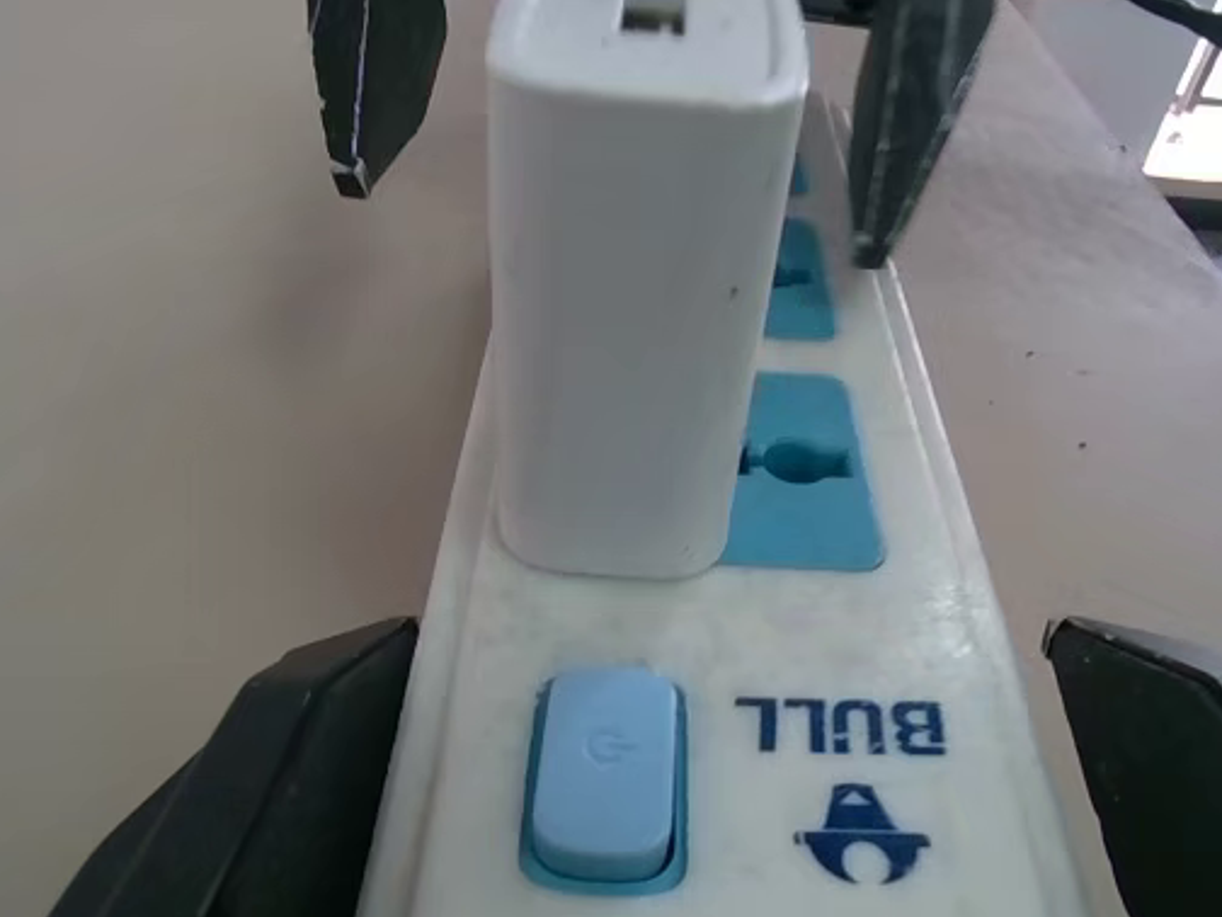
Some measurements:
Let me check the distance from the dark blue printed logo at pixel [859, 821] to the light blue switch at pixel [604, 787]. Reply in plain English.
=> Going straight from the dark blue printed logo at pixel [859, 821] to the light blue switch at pixel [604, 787] covers 21mm.
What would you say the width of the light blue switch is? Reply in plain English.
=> The width of the light blue switch is 11mm.
